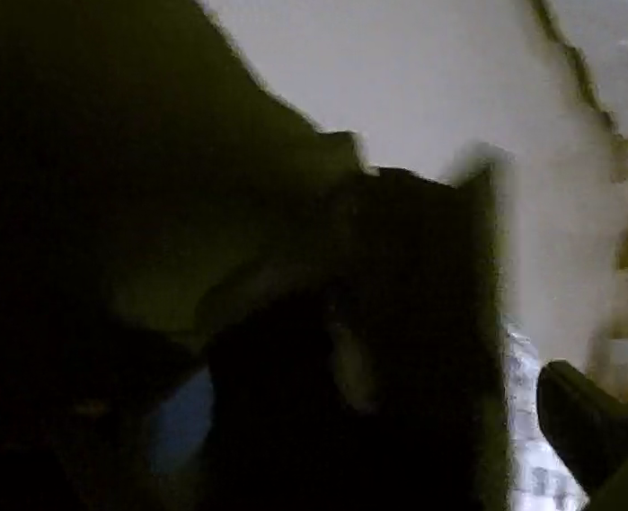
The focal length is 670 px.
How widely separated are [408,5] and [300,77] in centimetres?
39.2

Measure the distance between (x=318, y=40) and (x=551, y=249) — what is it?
0.850 meters

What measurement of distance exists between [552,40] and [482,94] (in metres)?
0.634

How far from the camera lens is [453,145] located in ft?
4.102

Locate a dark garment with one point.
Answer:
(129, 229)

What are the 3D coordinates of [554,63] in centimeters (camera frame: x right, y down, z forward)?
(69.0, -55.0, 179.9)

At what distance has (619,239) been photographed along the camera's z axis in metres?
1.995

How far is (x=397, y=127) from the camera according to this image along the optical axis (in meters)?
1.118

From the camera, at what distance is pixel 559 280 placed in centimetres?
154.9

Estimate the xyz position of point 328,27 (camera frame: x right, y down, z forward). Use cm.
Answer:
(1.9, -35.2, 100.6)

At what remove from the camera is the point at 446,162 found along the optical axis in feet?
4.019

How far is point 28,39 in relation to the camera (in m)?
0.160

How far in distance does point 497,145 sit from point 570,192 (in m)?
0.433

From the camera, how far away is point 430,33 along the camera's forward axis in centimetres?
125.6

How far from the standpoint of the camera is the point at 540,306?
1441mm
